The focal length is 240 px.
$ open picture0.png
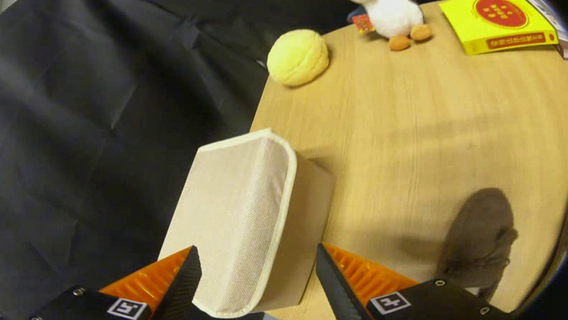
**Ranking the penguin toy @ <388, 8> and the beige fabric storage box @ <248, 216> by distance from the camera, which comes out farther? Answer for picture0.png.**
The penguin toy.

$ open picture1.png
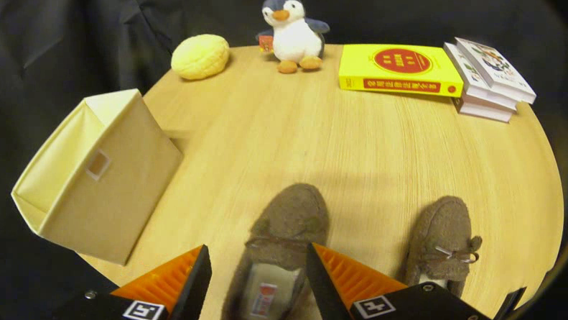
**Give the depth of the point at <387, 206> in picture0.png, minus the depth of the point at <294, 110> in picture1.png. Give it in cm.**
-12.4cm.

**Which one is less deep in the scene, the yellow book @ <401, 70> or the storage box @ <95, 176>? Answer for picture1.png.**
The storage box.

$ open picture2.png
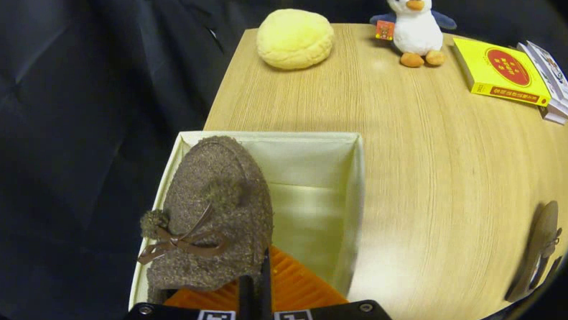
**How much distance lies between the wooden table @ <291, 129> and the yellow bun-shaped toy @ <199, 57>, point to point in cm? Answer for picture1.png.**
33.5cm.

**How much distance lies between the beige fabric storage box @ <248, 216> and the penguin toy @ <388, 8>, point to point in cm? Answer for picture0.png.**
49.7cm.

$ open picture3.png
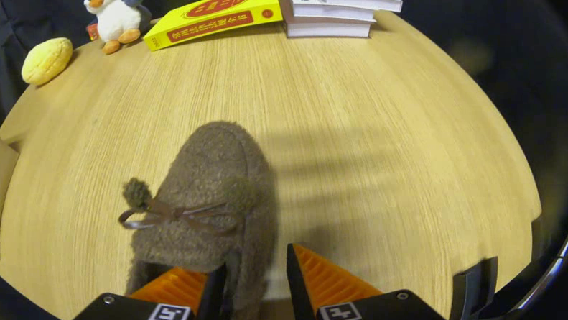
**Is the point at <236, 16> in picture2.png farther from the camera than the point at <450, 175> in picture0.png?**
Yes.

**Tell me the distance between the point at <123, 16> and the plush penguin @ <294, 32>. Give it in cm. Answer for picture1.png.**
83.1cm.

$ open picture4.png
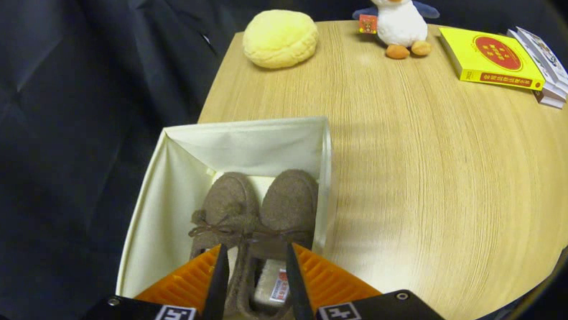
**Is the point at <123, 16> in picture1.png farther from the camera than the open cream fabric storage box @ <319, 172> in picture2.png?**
Yes.

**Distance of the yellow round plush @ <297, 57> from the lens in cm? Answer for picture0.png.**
49.7cm.

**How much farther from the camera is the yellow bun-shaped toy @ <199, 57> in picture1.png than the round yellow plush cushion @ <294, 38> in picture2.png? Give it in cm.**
12.1cm.

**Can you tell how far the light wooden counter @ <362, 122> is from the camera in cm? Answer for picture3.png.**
24.5cm.

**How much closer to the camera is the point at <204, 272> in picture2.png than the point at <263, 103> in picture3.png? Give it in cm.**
16.0cm.

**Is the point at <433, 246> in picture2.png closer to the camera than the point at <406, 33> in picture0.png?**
Yes.

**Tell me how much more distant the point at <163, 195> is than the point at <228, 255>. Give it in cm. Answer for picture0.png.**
54.0cm.

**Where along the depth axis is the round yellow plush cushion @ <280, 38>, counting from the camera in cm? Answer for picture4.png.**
40.8cm.

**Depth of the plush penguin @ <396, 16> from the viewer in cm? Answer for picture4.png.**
35.5cm.

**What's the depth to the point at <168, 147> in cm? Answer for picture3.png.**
22.7cm.

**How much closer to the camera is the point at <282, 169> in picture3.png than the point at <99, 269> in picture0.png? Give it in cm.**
31.7cm.

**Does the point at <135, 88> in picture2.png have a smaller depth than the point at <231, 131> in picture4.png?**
No.

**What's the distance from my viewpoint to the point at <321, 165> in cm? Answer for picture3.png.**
21.6cm.

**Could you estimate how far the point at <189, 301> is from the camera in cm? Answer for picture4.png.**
7.8cm.

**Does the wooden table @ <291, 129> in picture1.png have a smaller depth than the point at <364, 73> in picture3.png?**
No.

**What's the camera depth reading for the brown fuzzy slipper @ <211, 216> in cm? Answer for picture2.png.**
12.7cm.

